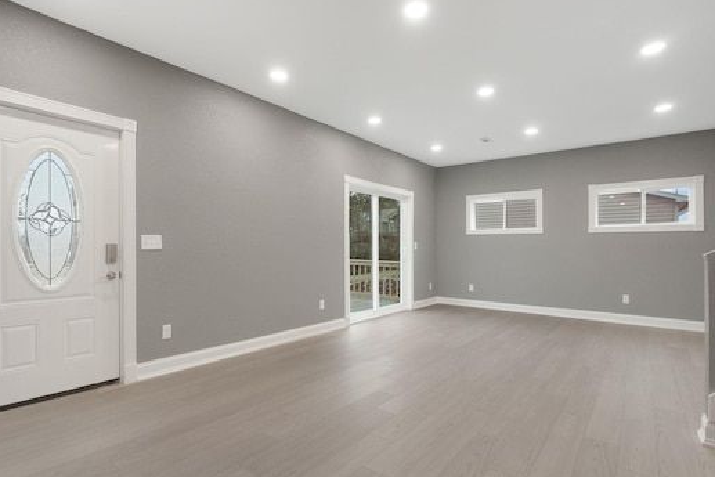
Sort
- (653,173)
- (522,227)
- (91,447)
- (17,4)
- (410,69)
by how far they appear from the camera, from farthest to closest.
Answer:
(522,227) > (653,173) > (410,69) > (17,4) > (91,447)

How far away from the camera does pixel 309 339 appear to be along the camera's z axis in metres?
4.33

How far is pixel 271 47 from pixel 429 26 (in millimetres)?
1288

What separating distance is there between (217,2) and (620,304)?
6580 millimetres

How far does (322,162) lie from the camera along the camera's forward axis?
4835 millimetres

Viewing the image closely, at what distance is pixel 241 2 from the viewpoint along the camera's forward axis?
245 cm

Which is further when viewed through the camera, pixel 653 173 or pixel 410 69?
pixel 653 173

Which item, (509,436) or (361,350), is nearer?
(509,436)

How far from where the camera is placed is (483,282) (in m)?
6.86

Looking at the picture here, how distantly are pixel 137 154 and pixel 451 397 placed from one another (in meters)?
3.28

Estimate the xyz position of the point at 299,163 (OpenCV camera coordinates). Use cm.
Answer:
(-75, -94, 448)

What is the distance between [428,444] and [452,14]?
9.46ft

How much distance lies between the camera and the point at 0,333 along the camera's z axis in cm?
224

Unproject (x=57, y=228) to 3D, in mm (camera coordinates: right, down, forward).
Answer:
(-2286, -70, 2545)

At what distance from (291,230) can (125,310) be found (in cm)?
201

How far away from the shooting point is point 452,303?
722 cm

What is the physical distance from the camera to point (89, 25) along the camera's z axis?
2636 mm

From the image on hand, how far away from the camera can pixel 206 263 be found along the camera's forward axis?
11.1 ft

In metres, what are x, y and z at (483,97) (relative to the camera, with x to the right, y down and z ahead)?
(1.39, -1.56, 4.08)

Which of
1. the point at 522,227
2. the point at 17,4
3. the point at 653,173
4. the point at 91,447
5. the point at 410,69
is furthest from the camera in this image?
the point at 522,227

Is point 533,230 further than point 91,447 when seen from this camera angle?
Yes

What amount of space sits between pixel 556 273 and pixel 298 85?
5210 millimetres

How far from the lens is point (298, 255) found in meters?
4.40
